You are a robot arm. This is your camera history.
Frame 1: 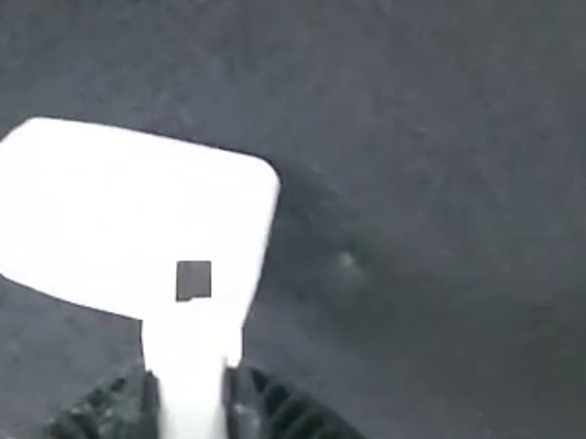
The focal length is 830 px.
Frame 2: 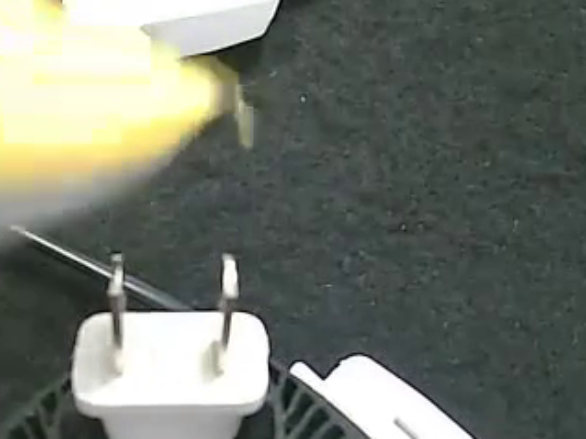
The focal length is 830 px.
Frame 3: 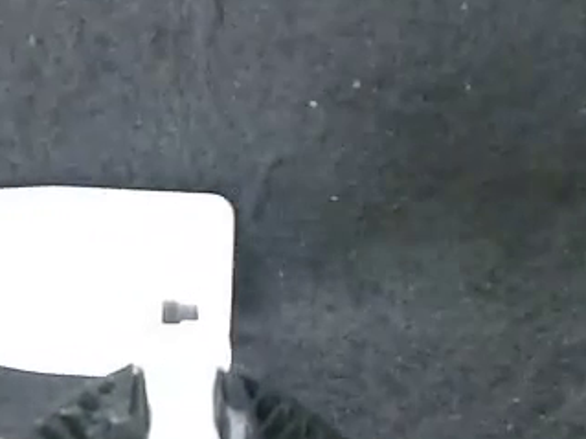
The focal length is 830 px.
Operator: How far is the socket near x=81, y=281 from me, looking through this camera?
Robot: 5.5 inches
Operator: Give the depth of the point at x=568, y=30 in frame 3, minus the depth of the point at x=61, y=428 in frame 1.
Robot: 1.2 inches
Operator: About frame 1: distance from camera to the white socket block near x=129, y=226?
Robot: 5.7 inches
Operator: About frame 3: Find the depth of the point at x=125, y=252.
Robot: 5.4 inches
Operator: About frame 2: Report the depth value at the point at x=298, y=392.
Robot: 4.6 inches
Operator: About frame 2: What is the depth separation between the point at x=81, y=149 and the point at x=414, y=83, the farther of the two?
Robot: 6.3 inches
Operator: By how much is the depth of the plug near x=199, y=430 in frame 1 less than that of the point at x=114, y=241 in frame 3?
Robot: 0.9 inches
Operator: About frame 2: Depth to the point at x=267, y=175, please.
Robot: 8.1 inches
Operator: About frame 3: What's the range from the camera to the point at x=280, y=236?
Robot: 6.0 inches
